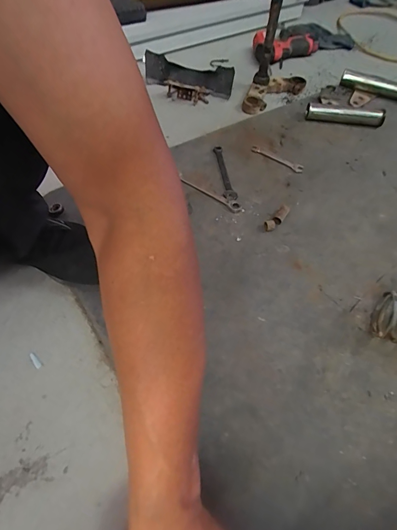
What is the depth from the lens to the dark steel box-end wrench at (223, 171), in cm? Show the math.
Opposite edges: (214, 146), (232, 200)
Real size parallel to the image plane: about 11.5 cm
Size in pixels = sqrt((232 - 214)^2 + (200 - 146)^2) = 57 px
Focal length: about 340 px
Distance = focal length * real size / size in pixels = 340 * 11.5 / 57 = 68.6 cm
